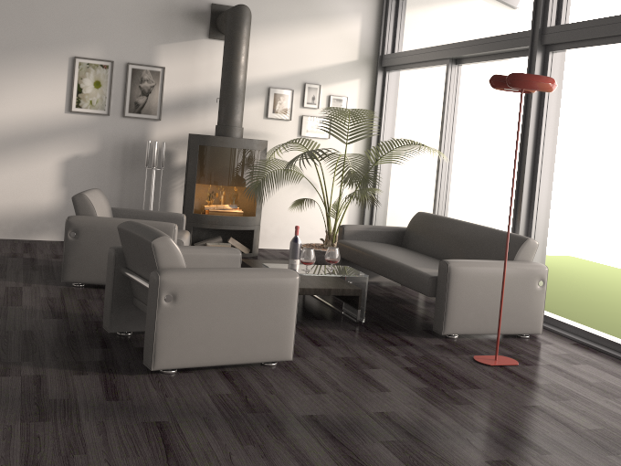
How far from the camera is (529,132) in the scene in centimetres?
649

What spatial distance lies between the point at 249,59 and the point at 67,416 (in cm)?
603

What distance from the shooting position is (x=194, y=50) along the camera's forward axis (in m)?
8.76

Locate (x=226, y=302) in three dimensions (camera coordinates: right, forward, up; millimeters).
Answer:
(-442, 4364, -368)

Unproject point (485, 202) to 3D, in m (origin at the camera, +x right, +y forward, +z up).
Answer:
(2.22, 10.21, 0.39)

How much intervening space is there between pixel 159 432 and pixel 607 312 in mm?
4860

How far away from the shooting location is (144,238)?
438 centimetres

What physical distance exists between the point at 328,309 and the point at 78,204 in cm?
210

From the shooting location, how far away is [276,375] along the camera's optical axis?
4.44 metres

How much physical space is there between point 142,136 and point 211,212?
3.80 ft

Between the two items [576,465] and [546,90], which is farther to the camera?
[546,90]

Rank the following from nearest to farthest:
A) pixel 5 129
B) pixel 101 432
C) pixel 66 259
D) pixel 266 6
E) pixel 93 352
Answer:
pixel 101 432 → pixel 93 352 → pixel 66 259 → pixel 5 129 → pixel 266 6

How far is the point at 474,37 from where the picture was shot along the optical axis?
9845mm

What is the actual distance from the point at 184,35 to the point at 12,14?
1.74 metres

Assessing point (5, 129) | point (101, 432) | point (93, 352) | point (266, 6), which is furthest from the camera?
point (266, 6)

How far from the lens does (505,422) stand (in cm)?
396

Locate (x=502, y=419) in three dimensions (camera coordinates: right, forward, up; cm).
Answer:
(94, 400, -91)

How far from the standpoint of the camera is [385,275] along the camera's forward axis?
6.30 metres

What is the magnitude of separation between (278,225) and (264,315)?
4.90 meters

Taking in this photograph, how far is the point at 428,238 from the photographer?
706 cm

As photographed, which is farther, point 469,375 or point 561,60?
point 561,60

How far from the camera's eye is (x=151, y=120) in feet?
28.6

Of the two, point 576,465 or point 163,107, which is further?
point 163,107
